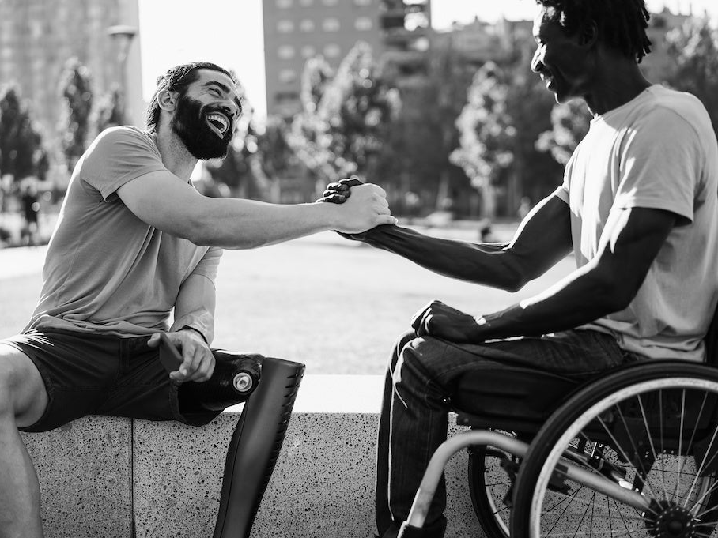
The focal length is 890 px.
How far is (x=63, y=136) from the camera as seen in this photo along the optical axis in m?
64.6

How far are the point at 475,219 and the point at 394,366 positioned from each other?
65.1 meters

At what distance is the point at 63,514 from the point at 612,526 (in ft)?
6.13

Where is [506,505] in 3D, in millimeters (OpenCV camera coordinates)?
(423, 678, 2541)

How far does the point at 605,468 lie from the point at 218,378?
1157 millimetres

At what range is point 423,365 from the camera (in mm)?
2248

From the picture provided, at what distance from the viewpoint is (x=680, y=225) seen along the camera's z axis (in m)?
2.18

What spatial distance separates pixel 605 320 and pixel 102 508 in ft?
5.99

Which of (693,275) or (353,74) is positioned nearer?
(693,275)

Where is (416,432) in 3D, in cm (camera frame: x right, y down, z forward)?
(15, 42, 228)

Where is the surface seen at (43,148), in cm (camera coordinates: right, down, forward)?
(-2400, -913, 6704)

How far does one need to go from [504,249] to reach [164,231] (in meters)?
1.08

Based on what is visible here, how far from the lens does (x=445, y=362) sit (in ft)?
7.33

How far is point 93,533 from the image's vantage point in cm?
307

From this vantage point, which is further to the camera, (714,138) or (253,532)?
(253,532)

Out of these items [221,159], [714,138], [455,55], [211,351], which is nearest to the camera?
[714,138]

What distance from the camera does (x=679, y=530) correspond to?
89.5 inches

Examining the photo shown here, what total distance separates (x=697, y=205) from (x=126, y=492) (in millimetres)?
2060

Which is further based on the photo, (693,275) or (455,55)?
(455,55)

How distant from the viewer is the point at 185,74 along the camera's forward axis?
3075mm

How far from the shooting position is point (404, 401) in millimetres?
2296

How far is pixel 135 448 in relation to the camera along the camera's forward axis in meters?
3.01

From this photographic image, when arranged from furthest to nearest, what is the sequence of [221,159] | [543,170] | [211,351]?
[543,170]
[221,159]
[211,351]
